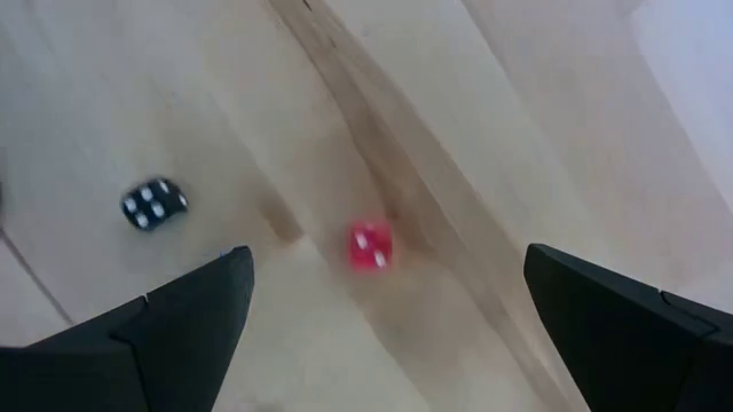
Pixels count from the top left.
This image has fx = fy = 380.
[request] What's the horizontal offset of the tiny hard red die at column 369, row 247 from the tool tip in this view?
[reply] 8mm left
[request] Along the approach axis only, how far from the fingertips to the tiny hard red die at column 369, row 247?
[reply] 19mm
